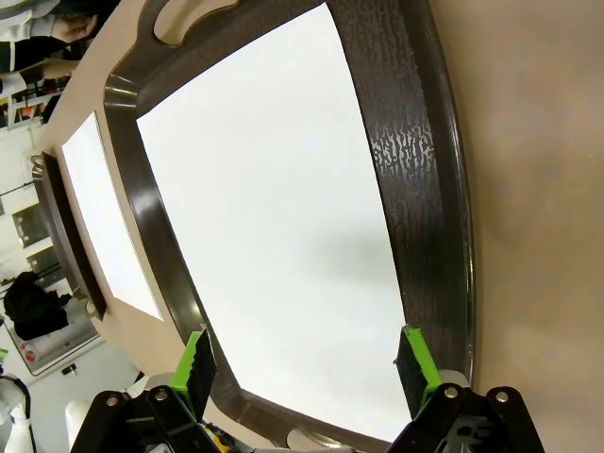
From the camera, how far is the point at <387, 24>? Use millimeters. Digits only.
Answer:
124
For this image, is the point at <141, 83> less than 100 millimetres away from the camera? (Y/N)
Answer:
N
What distance separates the point at <433, 143> from the camera? Use millimeters. Digits only.
Answer:
135
Depth of the point at <410, 73> from the viewer? Use millimeters. Digits only.
Answer:
129
Identify the one closer to the camera: the point at <106, 247> or the point at <212, 180>.
Answer:
point at <212, 180>
Determine whether the point at <101, 108> is located at a distance greater than 700 millimetres from the camera. (Y/N)
Answer:
N
